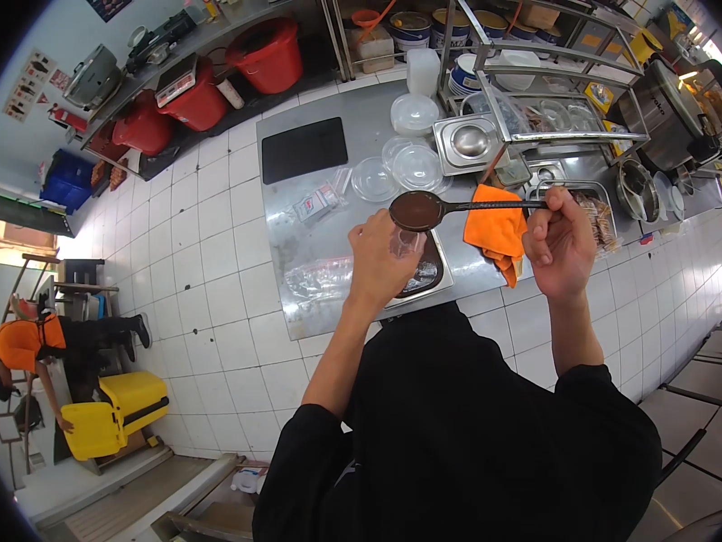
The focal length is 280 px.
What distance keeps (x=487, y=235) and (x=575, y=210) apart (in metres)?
0.439

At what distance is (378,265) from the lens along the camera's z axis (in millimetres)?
342

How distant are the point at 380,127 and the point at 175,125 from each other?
1.833m

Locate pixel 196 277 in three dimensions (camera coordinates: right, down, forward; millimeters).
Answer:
(-1173, 37, 1719)

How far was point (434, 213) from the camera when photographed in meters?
0.249

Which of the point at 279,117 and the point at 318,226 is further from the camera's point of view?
the point at 279,117

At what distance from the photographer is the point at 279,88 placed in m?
1.525

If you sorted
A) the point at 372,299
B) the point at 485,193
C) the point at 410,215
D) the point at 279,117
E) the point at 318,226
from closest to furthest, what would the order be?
the point at 410,215 → the point at 372,299 → the point at 485,193 → the point at 318,226 → the point at 279,117

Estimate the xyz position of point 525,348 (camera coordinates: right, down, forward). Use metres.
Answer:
(0.973, 0.459, 1.390)

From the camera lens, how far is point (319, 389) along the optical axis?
1.297 ft

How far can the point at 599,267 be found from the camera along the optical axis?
139.1cm

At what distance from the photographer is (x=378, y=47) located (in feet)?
4.660

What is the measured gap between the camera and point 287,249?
28.22 inches

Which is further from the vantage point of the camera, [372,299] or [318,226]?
[318,226]

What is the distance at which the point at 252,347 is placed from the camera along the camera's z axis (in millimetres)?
1598

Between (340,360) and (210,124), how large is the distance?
209.4cm

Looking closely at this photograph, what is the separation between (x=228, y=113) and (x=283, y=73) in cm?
53.2

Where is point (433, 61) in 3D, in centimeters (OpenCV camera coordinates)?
(18.5, -56.4, 56.7)

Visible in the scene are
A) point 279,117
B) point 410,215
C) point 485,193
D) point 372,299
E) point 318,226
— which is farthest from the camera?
point 279,117

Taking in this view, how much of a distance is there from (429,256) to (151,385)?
2289mm

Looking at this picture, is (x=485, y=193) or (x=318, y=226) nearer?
(x=485, y=193)

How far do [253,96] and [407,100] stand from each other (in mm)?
1541

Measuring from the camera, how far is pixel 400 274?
350mm
